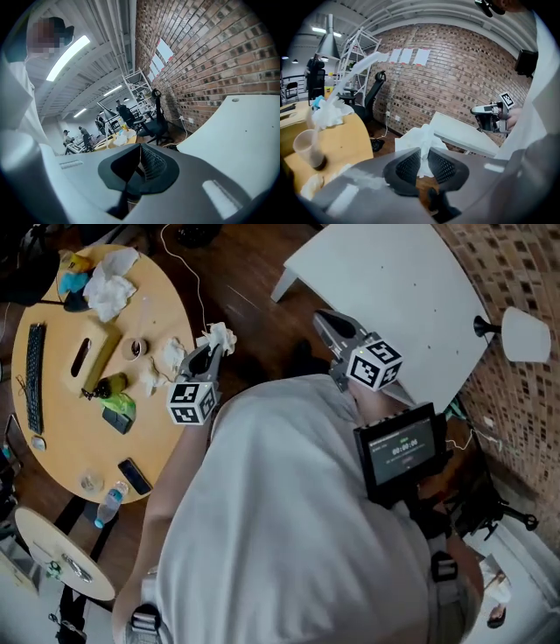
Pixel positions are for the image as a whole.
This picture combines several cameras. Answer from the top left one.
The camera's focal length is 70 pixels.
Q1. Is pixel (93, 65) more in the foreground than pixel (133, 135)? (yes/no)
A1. No

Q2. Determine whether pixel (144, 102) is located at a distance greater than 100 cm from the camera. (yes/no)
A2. Yes

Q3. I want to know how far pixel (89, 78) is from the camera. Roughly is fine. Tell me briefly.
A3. Close to 243 cm.

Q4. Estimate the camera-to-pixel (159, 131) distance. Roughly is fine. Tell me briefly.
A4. The depth is 115 cm.

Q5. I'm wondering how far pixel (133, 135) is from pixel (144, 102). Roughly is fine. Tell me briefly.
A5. Close to 161 cm.

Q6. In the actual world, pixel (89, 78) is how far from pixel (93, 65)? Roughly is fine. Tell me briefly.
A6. Estimated: 84 cm.

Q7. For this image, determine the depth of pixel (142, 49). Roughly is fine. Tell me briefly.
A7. It's about 116 cm away.

